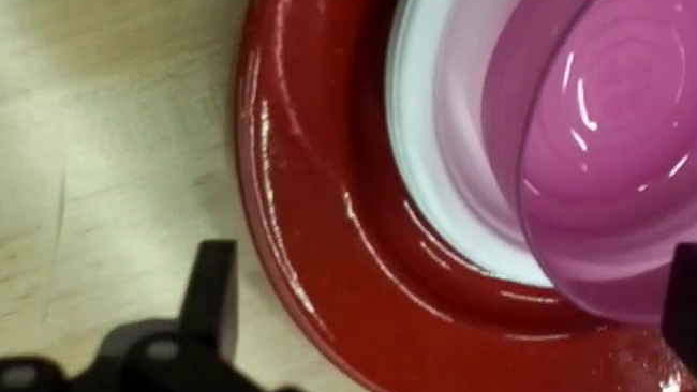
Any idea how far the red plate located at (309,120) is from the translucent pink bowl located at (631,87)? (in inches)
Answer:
I get 4.5 inches.
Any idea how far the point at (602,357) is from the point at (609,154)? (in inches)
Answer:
I get 3.1 inches.
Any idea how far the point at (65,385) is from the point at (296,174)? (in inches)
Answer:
I get 5.0 inches.
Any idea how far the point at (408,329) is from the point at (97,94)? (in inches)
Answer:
I get 4.9 inches.
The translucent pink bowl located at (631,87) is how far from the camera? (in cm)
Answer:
26.5 centimetres.
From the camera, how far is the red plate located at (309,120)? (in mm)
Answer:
Close to 222 millimetres.
